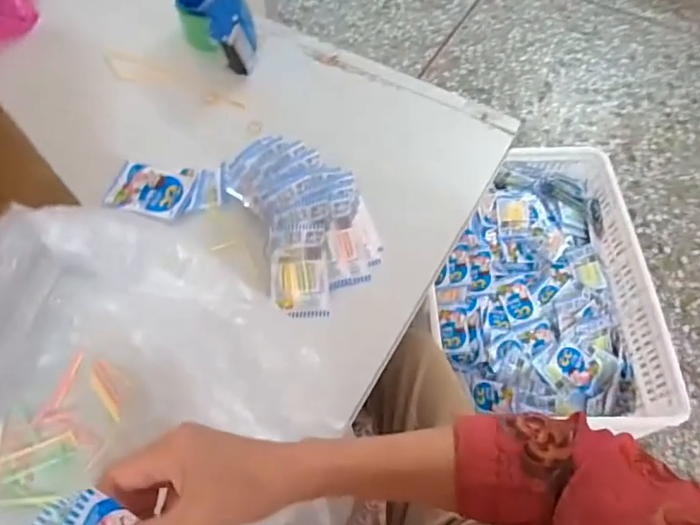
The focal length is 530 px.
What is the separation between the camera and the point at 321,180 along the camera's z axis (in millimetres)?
618

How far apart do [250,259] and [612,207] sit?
0.84 meters

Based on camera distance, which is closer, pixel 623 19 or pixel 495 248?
pixel 495 248

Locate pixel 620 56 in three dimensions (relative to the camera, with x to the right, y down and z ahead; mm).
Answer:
(915, -698, 1790)

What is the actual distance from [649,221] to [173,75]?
128.4cm

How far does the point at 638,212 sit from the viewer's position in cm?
145.8

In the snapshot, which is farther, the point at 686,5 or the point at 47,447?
the point at 686,5

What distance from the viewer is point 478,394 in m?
1.03

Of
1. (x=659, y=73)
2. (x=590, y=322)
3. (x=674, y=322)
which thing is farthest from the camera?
(x=659, y=73)

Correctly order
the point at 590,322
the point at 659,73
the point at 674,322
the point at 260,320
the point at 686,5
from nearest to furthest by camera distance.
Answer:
1. the point at 260,320
2. the point at 590,322
3. the point at 674,322
4. the point at 659,73
5. the point at 686,5

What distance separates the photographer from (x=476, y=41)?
5.856ft

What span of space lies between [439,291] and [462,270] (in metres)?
0.06

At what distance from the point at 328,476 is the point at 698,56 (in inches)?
82.78

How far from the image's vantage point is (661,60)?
5.837 feet

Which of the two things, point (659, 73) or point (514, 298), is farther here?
point (659, 73)

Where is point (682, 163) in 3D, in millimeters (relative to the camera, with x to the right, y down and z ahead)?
(979, -292, 1558)

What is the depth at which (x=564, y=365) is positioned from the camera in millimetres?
1009

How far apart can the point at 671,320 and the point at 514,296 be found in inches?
20.78

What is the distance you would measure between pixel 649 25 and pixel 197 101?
180.7cm

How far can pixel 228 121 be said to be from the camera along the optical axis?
0.74 meters

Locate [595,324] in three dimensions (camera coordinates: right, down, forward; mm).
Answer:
(484, 123, 1046)

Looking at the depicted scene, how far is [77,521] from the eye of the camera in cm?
29.1

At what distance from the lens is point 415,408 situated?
0.67m
